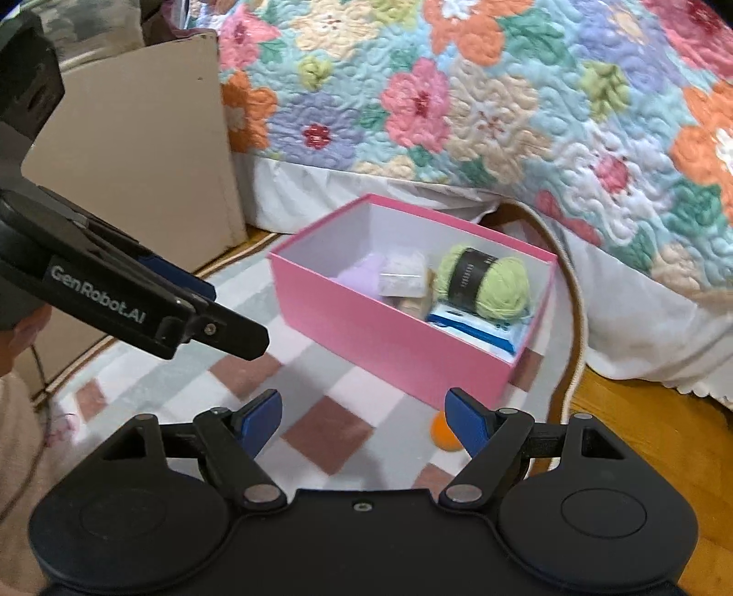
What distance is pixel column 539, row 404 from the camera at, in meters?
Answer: 0.34
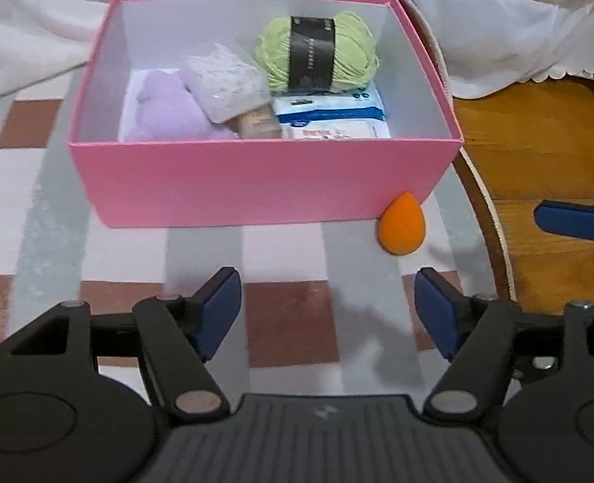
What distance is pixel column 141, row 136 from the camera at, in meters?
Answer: 0.36
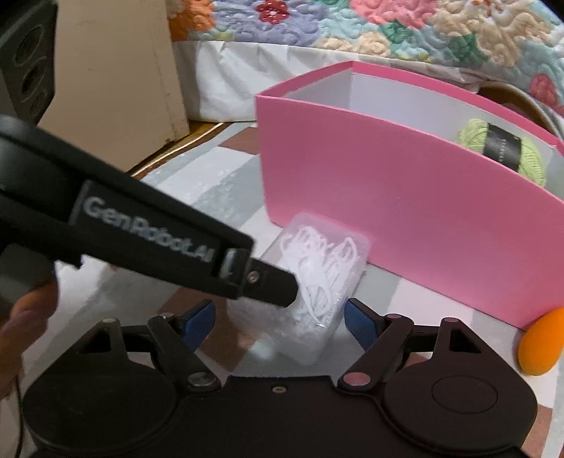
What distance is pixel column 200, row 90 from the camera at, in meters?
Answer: 0.35
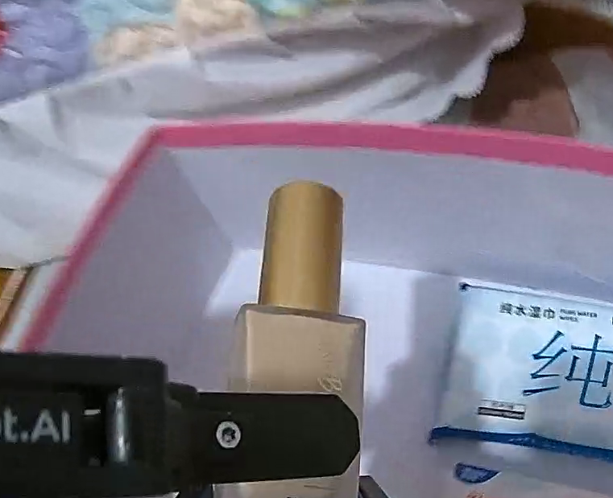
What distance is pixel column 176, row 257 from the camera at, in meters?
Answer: 0.32
